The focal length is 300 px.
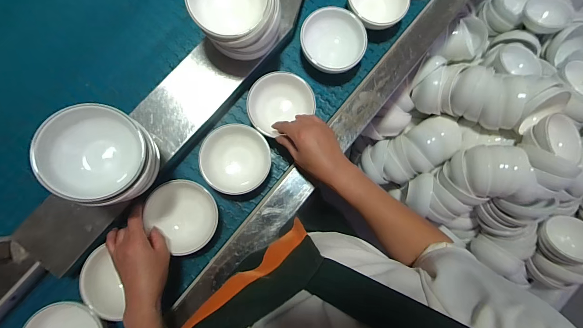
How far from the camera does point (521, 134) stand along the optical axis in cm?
65.3

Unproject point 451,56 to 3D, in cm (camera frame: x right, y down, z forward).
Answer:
(44.1, -29.6, 81.2)

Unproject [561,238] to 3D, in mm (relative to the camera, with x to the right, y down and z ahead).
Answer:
(634, 176, 693)

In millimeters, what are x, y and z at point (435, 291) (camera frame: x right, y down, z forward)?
(112, 99, 229)

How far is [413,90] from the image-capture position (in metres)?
0.718

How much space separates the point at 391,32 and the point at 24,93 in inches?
26.42

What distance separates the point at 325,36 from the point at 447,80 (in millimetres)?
327

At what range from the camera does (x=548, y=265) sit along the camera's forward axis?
2.288 ft

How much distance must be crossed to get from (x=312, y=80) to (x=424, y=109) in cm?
33.2

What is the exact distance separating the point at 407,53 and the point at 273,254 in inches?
16.68

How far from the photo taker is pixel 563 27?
2.545ft

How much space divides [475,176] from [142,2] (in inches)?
29.13

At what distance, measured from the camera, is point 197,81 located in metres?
0.505

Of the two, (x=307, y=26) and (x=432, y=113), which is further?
(x=432, y=113)

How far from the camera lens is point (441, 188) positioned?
26.97 inches

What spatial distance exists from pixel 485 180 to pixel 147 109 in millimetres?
660

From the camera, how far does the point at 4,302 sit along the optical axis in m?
0.443

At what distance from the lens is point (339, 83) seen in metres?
0.564

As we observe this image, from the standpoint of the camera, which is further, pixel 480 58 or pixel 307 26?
pixel 480 58

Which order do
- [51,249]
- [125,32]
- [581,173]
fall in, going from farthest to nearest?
[581,173] → [125,32] → [51,249]

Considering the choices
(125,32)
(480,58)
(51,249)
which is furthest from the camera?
(480,58)

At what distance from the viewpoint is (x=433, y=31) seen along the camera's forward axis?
0.544m

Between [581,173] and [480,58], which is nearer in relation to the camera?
[581,173]
